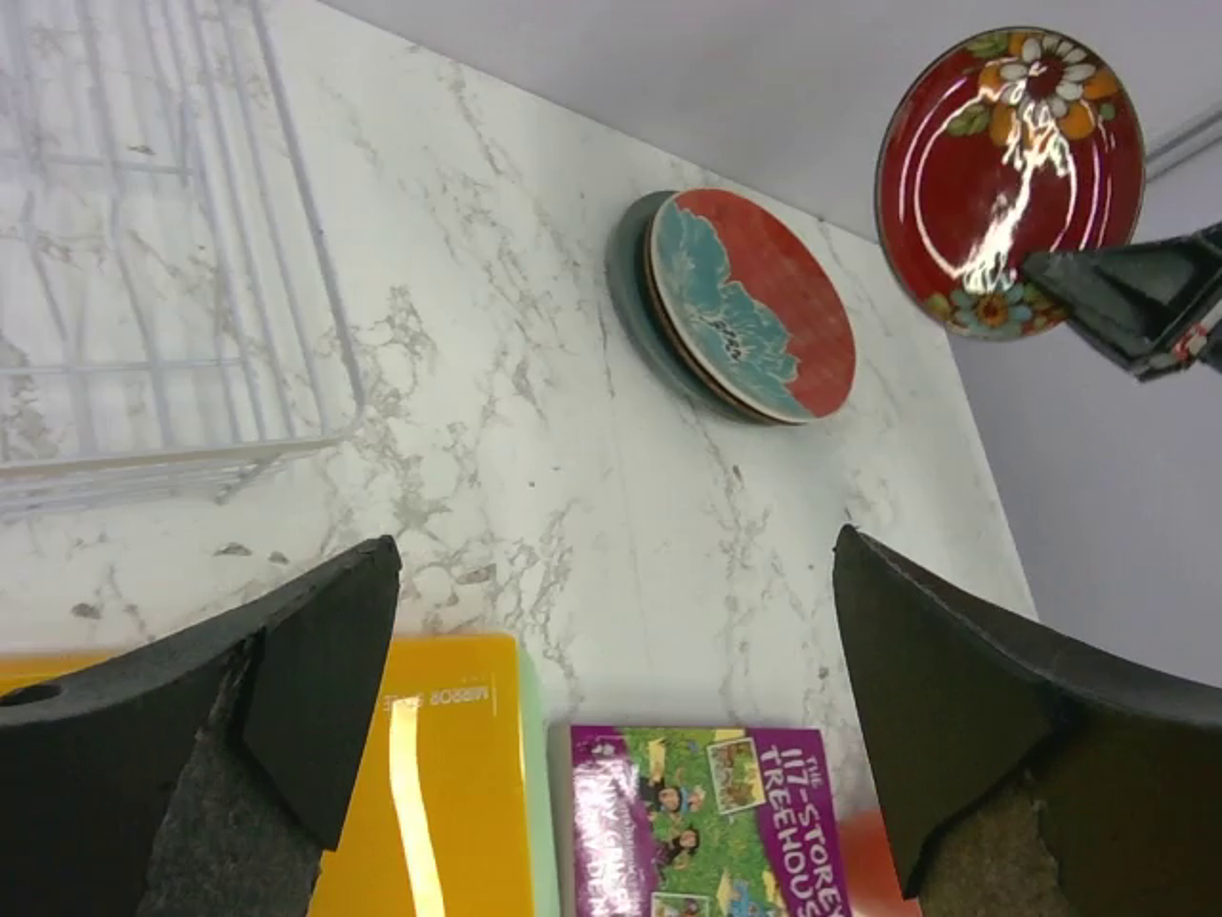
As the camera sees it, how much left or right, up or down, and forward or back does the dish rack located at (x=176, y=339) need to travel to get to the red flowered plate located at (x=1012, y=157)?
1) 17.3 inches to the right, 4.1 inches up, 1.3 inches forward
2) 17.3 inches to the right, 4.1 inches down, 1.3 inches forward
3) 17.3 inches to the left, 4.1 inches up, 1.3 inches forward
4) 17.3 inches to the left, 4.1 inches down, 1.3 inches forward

1)

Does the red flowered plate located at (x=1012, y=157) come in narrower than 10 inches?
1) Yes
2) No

1)

